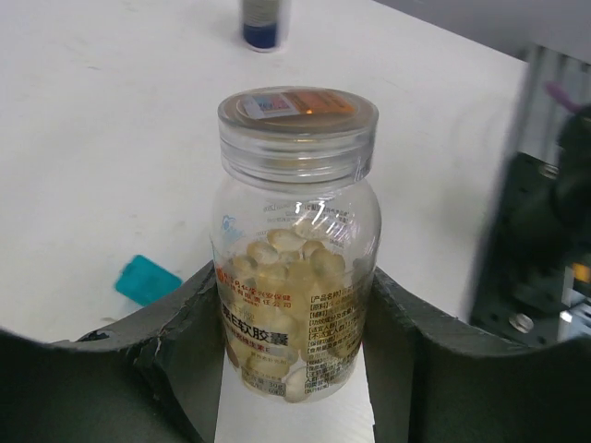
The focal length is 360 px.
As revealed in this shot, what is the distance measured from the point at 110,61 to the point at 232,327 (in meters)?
0.377

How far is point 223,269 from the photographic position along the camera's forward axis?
101 mm

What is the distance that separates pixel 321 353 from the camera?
0.111 m

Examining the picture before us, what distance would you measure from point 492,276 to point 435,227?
6.2 cm

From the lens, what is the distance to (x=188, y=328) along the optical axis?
8.8 centimetres

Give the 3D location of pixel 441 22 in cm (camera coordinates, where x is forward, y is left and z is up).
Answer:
(50.7, -20.7, 28.7)

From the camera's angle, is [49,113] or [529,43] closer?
[49,113]

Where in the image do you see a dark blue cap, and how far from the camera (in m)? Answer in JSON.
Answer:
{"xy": [260, 38], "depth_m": 0.391}

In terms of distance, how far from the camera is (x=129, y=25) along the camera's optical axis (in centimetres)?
40.4

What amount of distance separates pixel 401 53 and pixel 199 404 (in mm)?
448

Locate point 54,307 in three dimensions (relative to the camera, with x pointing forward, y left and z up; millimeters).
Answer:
(261, 176, -60)

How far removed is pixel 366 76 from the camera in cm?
40.7

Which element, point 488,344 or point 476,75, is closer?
point 488,344

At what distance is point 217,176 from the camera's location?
1.069 ft

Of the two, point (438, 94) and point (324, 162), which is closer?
point (324, 162)

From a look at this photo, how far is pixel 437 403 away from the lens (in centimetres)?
6.4

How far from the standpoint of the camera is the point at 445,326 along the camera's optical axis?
81mm

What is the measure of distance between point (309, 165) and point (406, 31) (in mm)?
458
